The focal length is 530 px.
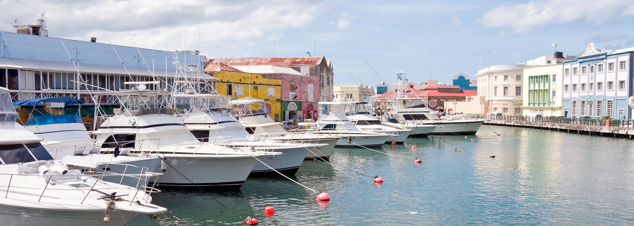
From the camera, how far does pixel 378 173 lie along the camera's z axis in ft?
93.7

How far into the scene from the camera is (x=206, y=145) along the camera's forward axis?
22.8m

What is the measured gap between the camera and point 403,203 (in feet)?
67.4

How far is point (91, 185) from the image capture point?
45.6ft

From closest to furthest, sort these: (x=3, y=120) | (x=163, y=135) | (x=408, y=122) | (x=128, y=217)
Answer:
(x=128, y=217)
(x=3, y=120)
(x=163, y=135)
(x=408, y=122)

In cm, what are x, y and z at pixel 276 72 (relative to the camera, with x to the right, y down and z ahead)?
(-455, -457, 5994)

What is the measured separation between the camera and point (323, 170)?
29.3 m

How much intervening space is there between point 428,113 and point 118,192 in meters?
52.0

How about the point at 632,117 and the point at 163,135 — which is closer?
the point at 163,135

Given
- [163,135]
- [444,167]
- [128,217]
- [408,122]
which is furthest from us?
[408,122]

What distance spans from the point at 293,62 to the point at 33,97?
40.7 metres

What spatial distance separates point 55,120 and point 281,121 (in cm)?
3552

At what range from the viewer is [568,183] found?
82.8 feet

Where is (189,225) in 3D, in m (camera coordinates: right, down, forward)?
(-4.05, 3.56, 16.92)

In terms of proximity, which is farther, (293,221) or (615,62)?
(615,62)

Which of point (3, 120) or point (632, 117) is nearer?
point (3, 120)

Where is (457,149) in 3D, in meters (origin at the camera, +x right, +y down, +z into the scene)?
(10.82, 2.85, 41.03)

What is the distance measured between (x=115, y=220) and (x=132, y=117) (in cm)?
1097

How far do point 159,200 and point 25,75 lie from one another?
1738cm

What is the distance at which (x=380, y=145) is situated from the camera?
4278 cm

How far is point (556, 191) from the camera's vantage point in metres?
23.1

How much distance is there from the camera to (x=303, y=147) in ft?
88.3

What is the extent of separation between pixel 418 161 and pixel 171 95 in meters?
15.3
